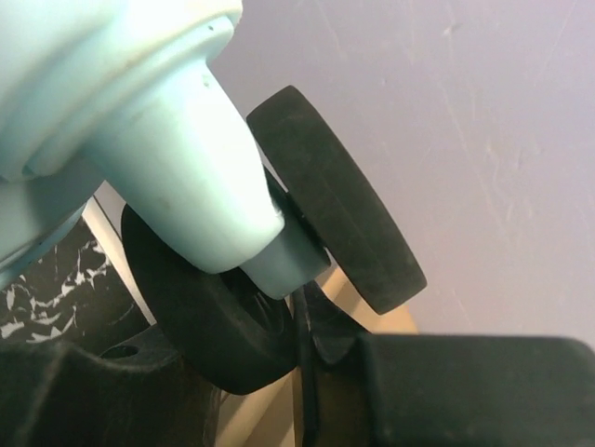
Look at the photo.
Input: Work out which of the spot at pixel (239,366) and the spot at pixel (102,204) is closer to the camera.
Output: The spot at pixel (239,366).
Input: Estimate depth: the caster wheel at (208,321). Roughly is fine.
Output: 7cm.
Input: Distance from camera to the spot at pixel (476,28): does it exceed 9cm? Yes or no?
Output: Yes.
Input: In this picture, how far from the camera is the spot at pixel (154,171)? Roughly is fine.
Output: 6cm.
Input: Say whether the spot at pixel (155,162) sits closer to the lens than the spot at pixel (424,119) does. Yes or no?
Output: Yes.
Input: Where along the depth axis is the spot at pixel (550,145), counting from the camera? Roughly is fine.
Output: 20cm.
